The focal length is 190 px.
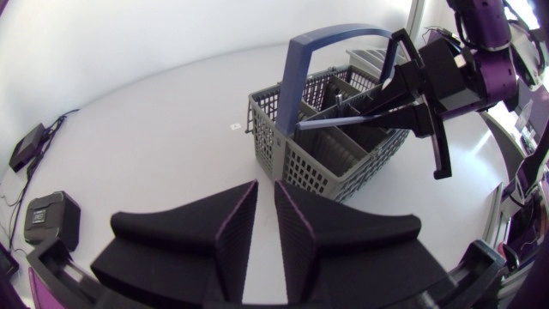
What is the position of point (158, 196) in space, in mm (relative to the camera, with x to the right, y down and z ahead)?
(-167, 87, 260)

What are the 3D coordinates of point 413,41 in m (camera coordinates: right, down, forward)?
(0.759, -0.510, 0.697)

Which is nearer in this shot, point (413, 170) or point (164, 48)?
point (413, 170)

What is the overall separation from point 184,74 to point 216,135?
0.305 meters

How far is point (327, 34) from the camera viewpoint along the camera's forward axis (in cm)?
13.2

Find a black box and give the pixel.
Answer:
[51,219]

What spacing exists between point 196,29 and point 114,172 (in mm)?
488

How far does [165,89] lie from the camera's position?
1.557ft

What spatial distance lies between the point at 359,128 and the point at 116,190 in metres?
0.401

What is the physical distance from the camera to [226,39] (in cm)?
60.1

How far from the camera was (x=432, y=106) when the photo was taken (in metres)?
0.131

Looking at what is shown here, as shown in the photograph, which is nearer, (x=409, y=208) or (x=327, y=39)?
(x=327, y=39)

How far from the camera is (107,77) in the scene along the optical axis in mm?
462

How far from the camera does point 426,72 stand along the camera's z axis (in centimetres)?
13.0

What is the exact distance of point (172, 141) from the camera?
340mm

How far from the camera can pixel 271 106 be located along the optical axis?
0.258 m

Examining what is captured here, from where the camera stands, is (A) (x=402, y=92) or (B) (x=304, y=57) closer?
(B) (x=304, y=57)

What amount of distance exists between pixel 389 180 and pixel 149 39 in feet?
2.357

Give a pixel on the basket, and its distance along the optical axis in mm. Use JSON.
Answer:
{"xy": [300, 163], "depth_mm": 178}
